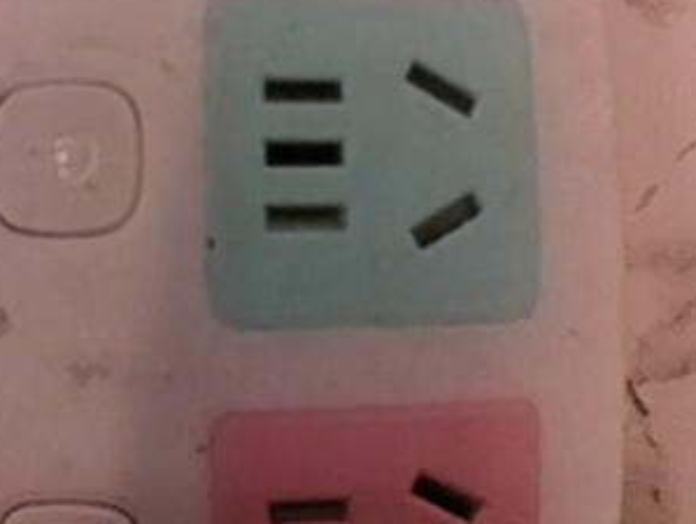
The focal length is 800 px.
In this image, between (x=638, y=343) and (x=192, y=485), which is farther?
(x=638, y=343)

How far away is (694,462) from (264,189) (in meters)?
0.081

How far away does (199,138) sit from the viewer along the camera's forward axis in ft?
0.245

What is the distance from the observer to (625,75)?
114 mm

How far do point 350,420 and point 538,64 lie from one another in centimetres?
4.0

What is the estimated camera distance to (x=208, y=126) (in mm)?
75

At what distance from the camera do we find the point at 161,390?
74 millimetres

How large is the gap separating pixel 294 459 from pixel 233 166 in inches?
1.12

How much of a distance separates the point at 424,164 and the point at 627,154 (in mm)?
50

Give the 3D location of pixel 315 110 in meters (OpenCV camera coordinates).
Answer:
(-0.003, -0.014, 0.076)

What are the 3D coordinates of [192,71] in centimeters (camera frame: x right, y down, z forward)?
(-1.5, -1.8, 7.5)

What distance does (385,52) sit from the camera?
3.04 inches

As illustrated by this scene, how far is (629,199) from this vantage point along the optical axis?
113 millimetres

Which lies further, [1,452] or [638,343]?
[638,343]

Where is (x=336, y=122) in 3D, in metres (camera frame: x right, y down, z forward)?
(-0.001, -0.013, 0.076)

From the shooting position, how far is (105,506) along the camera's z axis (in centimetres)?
7.3

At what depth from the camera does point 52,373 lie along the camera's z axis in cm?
7.3

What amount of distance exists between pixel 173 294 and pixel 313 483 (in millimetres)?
22

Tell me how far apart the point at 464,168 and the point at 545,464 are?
3.1 cm

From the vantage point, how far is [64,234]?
7.3 cm

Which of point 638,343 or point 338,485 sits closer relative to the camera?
point 338,485
